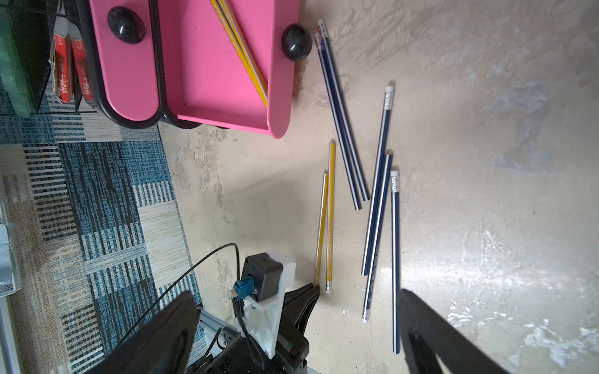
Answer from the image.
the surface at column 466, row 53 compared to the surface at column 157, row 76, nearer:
the surface at column 466, row 53
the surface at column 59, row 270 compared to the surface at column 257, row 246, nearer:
the surface at column 257, row 246
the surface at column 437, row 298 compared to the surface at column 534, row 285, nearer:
the surface at column 534, row 285
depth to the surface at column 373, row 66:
8.1 inches
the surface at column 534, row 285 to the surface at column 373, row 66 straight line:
8.2 inches
